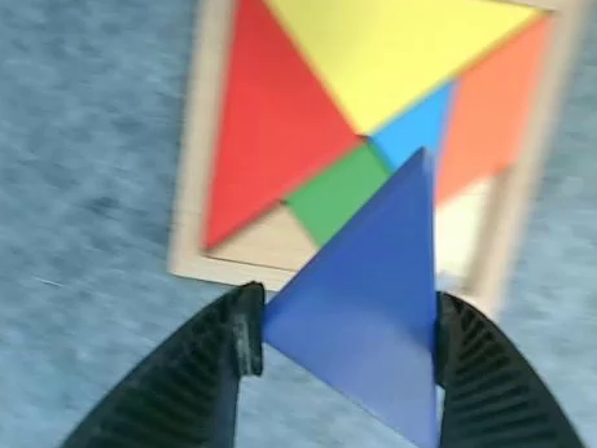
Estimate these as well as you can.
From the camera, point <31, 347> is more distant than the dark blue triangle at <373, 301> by 12.8 cm.
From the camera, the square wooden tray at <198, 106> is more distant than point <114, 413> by 11.1 cm.
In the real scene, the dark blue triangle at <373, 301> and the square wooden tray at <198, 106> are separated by 11.4 cm, point to point.
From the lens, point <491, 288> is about 21.5 cm away.
